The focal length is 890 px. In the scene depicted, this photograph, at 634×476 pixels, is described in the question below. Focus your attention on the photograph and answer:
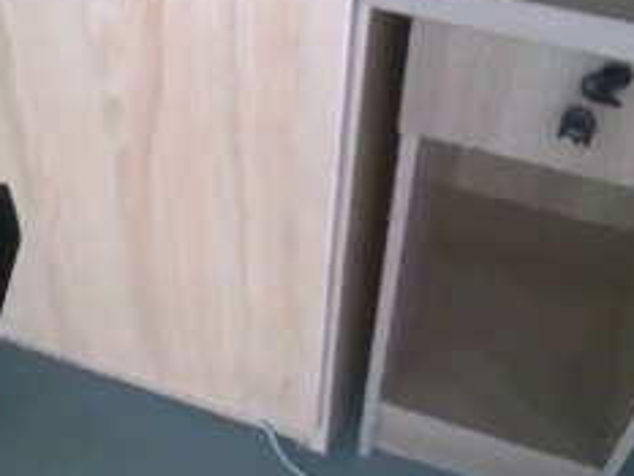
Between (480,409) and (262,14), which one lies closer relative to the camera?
(262,14)

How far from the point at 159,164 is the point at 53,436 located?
48.4cm

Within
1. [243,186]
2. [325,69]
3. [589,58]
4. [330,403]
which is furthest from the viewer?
[330,403]

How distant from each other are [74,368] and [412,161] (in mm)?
632

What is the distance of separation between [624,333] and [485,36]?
21.19 inches

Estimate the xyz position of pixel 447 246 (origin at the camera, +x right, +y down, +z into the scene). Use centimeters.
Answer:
(16.8, 1.2, 119.3)

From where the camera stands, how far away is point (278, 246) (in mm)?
840

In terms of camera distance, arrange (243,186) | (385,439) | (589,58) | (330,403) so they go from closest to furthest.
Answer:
(589,58), (243,186), (330,403), (385,439)

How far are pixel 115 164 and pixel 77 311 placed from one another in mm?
266

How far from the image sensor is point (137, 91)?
75.6 cm

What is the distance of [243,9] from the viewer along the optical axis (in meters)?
0.67

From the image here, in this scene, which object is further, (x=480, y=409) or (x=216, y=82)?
(x=480, y=409)

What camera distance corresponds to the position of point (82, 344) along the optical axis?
107.4 centimetres

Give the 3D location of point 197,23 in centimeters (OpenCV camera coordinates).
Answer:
(-9.3, -16.4, 68.9)

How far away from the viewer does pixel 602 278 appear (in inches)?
46.15

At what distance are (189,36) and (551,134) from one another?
284 mm

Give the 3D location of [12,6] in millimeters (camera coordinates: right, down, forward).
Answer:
(-253, -191, 737)

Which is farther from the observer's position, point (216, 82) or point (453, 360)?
point (453, 360)

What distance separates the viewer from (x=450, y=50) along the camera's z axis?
654mm

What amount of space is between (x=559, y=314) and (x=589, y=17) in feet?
1.98

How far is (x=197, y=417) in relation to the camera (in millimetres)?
1149

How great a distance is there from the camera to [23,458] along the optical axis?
1.10 metres

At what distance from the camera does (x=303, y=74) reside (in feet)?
2.27
